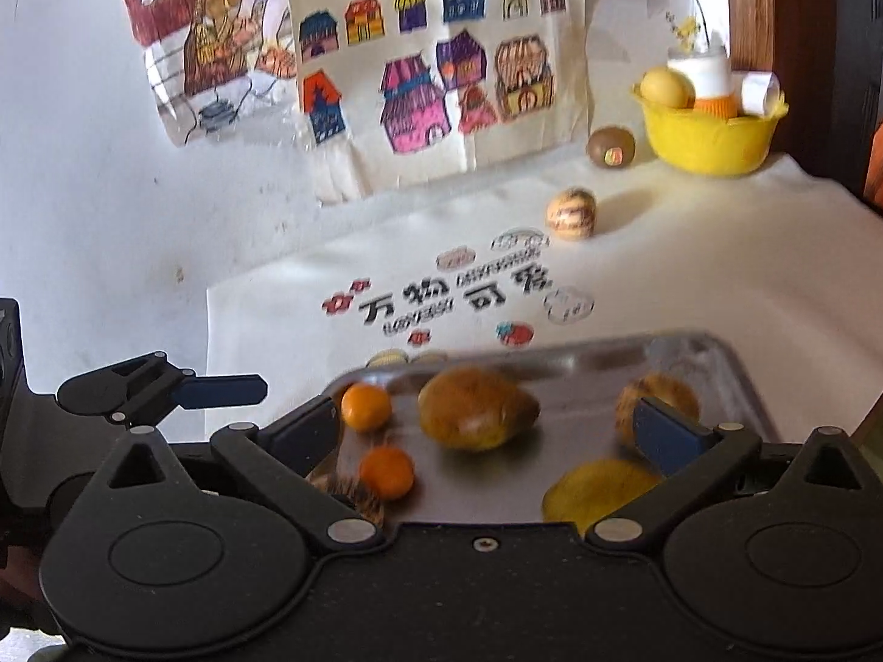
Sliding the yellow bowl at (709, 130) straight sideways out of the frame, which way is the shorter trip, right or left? right
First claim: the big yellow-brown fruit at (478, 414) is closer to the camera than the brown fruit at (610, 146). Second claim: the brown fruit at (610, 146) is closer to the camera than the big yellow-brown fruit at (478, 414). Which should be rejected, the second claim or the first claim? the second claim
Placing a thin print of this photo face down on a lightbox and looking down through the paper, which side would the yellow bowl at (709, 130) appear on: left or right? left
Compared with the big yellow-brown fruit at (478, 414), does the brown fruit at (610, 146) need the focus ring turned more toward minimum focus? no
